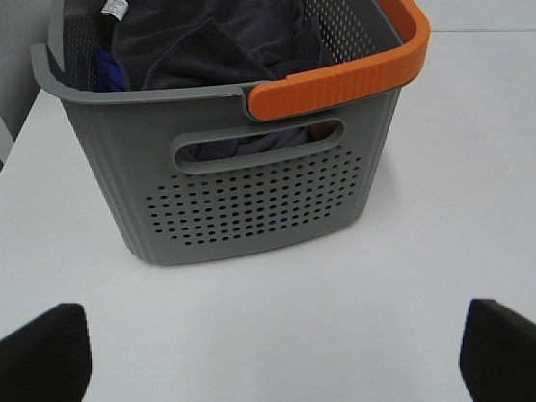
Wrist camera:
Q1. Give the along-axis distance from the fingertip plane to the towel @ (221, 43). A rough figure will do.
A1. 40 cm

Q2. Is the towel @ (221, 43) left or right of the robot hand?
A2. left

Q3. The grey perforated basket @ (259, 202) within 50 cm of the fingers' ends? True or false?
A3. true

